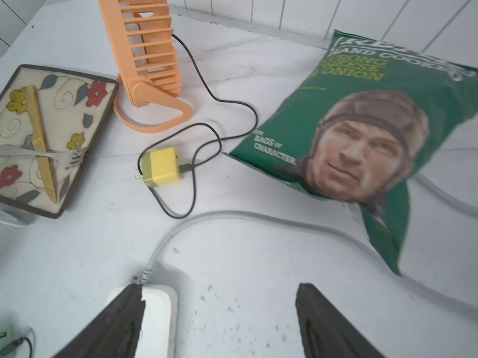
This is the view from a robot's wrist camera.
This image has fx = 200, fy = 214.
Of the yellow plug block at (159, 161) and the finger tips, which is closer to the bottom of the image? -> The finger tips
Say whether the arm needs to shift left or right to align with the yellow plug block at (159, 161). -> Left
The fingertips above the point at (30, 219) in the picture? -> No
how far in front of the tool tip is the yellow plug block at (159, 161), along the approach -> 0.175 m
